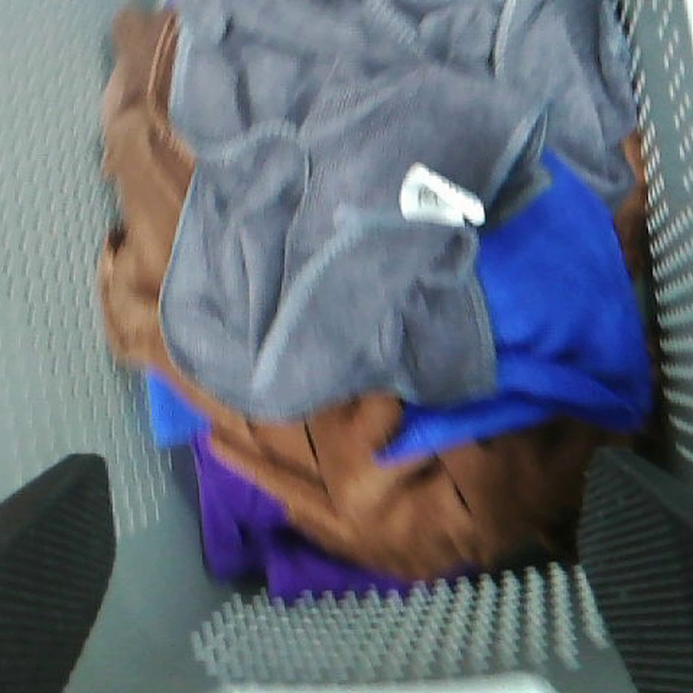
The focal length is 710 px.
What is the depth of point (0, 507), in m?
0.096
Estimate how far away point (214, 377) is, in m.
0.311
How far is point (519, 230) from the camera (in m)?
0.294
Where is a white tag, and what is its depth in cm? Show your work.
Location: (429, 198)
Opposite edges: (400, 190), (479, 200)
Size in pixels = √((479 - 400)² + (200 - 190)²) = 80 px
Actual size ≈ 2.7 cm
Distance = focal length × actual size / size in pixels = 710 × 2.7 / 80 = 24.0 cm
